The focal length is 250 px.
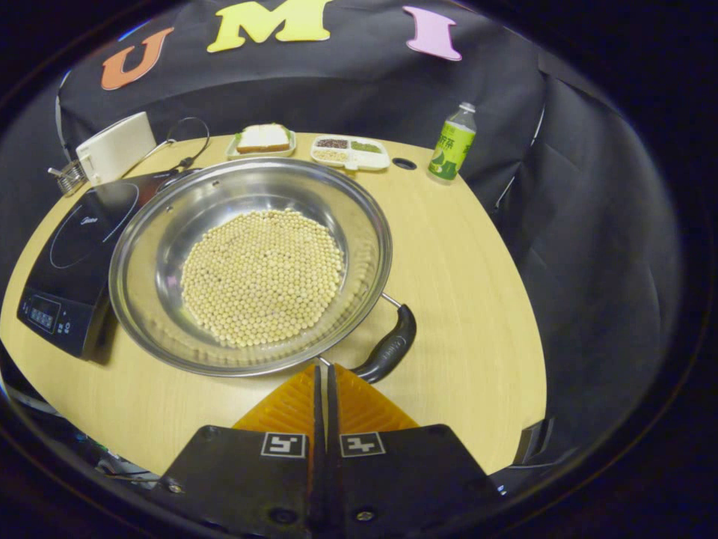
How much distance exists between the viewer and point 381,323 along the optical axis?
0.809ft

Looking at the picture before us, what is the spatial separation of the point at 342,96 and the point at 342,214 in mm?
588

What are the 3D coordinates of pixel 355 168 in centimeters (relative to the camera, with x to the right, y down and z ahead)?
(0.0, -20.7, 40.5)

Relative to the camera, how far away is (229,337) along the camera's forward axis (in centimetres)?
18.6

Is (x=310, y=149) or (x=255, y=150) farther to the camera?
(x=310, y=149)

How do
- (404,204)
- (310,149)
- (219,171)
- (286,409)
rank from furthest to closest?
(310,149)
(404,204)
(219,171)
(286,409)

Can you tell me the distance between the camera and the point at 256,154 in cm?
40.4

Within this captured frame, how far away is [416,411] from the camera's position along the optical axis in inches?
7.53

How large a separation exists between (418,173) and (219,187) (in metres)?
0.399

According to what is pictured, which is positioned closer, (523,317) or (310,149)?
(523,317)

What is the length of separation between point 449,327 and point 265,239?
238 mm

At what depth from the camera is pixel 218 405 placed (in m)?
0.159

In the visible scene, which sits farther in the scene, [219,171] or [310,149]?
[310,149]

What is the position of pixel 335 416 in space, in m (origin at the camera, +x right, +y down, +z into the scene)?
(-0.007, 0.070, 0.084)

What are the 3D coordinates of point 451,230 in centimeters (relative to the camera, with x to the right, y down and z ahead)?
(15.1, -7.2, 36.8)

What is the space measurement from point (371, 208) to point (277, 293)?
13.1cm

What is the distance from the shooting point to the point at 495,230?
1.295 ft

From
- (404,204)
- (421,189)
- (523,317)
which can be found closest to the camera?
(523,317)

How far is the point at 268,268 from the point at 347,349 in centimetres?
12.4

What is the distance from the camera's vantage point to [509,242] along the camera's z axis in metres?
0.830

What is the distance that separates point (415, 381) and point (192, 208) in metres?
0.330

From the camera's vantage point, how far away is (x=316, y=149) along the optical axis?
0.451 m

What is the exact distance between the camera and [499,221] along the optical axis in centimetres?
90.0
